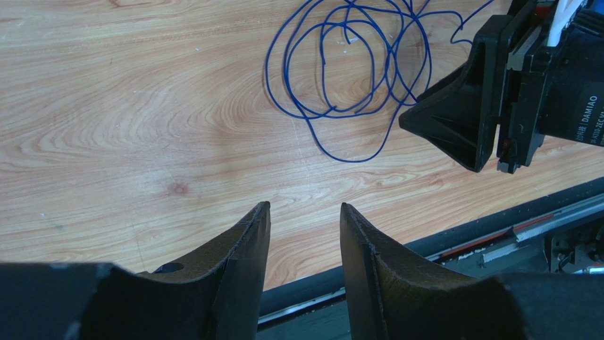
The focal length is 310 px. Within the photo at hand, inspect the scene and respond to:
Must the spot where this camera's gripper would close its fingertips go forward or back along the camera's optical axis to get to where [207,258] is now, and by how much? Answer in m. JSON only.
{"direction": "back", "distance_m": 0.068}

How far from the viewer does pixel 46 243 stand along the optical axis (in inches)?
9.01

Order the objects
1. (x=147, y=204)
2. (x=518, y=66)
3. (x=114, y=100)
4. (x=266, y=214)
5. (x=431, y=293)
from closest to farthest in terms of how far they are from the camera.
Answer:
(x=431, y=293) < (x=266, y=214) < (x=518, y=66) < (x=114, y=100) < (x=147, y=204)

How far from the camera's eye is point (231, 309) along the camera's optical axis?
71mm

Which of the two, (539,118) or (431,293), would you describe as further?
(539,118)

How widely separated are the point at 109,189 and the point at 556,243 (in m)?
0.51

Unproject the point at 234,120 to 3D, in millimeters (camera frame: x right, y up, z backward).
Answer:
(-59, 44, -254)

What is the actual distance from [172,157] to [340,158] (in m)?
0.15

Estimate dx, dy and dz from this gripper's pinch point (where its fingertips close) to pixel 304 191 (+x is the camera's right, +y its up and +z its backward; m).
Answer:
(-0.001, 0.002, -0.135)

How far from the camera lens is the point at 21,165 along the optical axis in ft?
0.71

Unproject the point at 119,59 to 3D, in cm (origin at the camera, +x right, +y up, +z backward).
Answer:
(-13.6, 8.2, -22.1)

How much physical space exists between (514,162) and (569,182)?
0.29 metres

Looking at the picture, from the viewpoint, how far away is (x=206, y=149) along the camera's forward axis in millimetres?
251

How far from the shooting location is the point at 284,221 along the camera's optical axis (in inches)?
11.18

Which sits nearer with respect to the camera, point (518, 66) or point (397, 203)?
point (518, 66)

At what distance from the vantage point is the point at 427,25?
29.1 cm

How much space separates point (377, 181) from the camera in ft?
1.00

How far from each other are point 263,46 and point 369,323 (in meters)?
0.23

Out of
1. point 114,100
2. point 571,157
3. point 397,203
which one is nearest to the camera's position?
point 114,100

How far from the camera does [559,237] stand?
1.286ft

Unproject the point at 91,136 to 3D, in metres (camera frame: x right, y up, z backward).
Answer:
(-0.159, 0.027, -0.225)

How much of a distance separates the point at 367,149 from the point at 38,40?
265mm

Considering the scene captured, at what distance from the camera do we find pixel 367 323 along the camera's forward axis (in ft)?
0.26

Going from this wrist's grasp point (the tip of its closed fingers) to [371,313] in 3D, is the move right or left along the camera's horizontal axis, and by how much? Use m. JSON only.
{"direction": "right", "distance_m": 0.017}

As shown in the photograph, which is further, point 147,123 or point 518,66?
point 147,123

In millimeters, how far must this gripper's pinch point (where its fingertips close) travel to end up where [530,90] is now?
131

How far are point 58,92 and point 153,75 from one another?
6.4cm
